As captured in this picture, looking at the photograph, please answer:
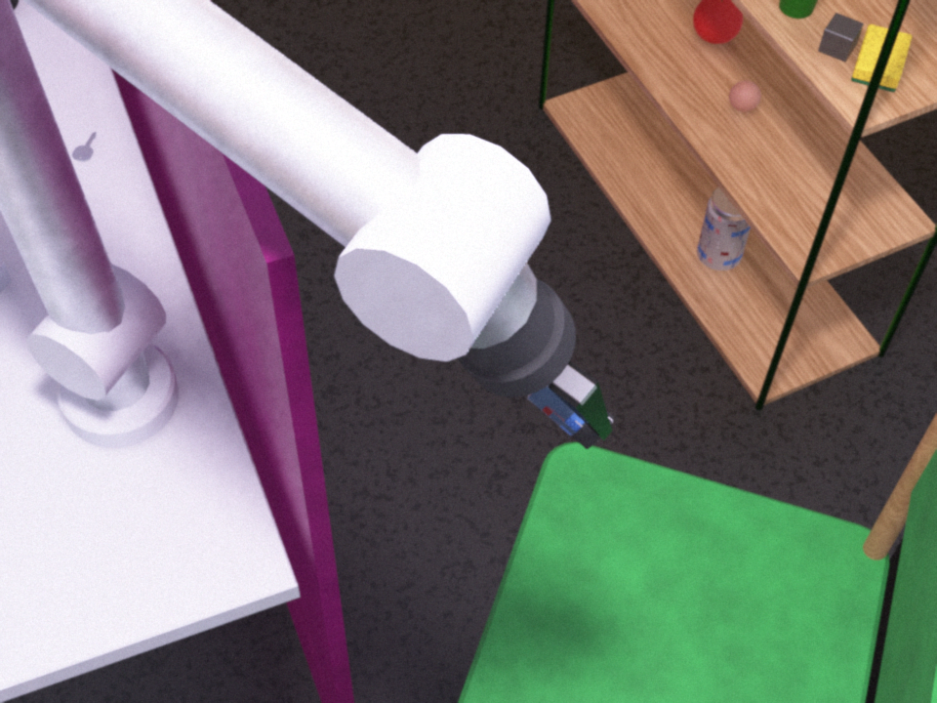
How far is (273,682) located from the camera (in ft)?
6.475

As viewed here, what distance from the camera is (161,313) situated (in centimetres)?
139.5

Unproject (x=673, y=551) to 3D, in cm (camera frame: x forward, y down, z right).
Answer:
(159.5, 23.2, 23.9)

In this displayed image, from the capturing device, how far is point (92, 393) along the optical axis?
137.9 cm

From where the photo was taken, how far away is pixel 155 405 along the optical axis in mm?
1448

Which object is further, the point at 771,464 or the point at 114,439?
the point at 771,464

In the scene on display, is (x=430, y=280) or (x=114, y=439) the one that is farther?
(x=114, y=439)

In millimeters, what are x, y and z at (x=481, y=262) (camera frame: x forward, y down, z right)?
(800, -52, 8)

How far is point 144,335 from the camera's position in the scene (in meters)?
1.381

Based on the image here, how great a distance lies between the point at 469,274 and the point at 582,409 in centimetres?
19.1

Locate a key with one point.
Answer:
(84,150)

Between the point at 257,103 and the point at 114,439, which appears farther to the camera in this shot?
the point at 114,439

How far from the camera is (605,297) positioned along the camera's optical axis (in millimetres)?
2384

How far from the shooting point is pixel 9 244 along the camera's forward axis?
161.4cm

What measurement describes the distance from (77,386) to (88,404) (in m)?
0.069

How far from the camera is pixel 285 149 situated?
2.726 feet

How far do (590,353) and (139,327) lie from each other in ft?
3.562

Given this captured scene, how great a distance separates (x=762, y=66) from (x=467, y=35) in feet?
2.365
